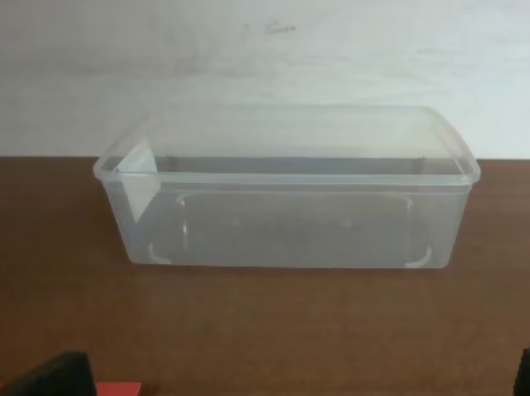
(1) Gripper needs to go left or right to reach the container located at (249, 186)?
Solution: left
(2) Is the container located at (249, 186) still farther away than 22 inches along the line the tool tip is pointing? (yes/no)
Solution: No
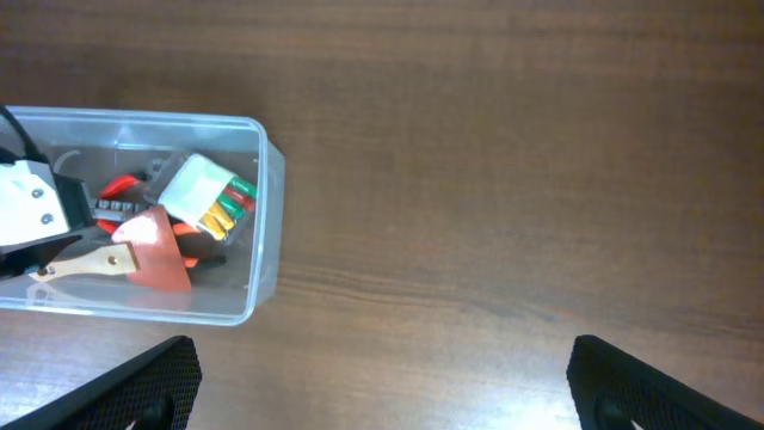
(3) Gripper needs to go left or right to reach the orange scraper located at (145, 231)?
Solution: left
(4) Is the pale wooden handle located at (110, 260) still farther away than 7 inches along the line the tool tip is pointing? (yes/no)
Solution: Yes
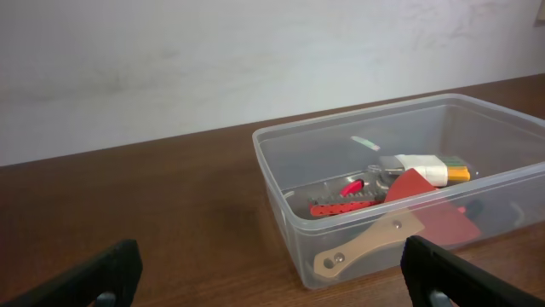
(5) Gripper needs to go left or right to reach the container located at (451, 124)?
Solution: right
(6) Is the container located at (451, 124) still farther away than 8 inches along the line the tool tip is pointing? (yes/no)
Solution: Yes
